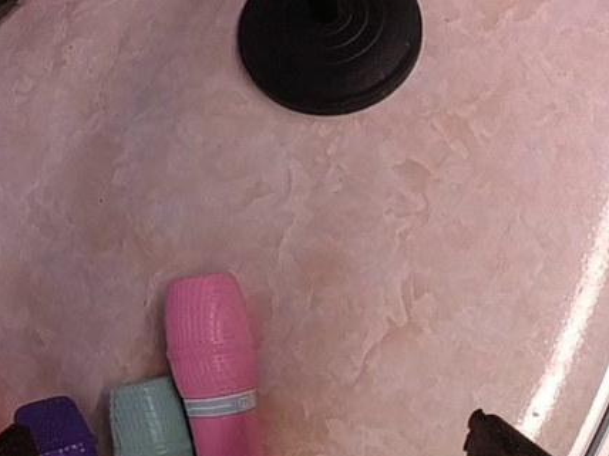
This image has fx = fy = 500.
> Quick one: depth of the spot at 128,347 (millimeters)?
281 millimeters
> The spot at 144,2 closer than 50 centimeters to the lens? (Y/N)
Y
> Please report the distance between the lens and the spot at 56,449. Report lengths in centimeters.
23.3 centimeters
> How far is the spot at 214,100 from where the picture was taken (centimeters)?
30.0 centimeters
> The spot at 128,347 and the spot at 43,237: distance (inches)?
3.9 inches
